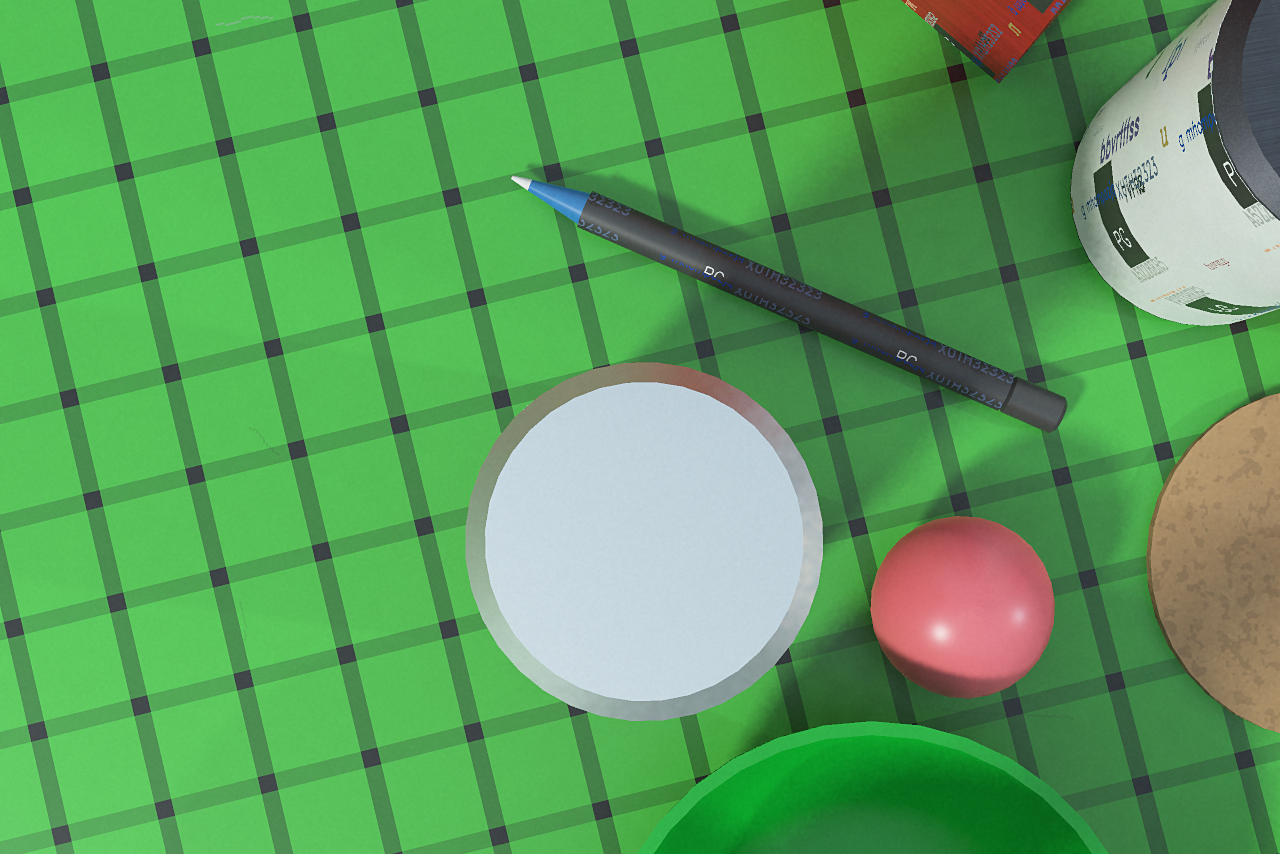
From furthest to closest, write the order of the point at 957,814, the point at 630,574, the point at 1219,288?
1. the point at 957,814
2. the point at 1219,288
3. the point at 630,574

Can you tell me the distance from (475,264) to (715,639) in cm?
15.9

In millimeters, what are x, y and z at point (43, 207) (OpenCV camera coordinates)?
(-150, -55, 459)

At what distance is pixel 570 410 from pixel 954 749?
13.1 centimetres

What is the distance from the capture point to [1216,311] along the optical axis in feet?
1.398

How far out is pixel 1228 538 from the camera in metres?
0.451

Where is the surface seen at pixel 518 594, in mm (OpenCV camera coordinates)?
(-22, 30, 332)

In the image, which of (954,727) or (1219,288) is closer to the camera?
(1219,288)

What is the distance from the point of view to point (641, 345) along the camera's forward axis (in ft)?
1.500

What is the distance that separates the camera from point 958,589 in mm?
412

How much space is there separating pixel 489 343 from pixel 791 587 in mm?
149

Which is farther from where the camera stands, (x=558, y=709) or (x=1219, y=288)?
(x=558, y=709)

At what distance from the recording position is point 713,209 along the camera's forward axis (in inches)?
18.07

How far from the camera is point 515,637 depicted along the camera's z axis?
332 millimetres

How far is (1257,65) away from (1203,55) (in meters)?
0.014

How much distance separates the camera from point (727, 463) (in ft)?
1.095

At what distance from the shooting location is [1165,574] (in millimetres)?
450
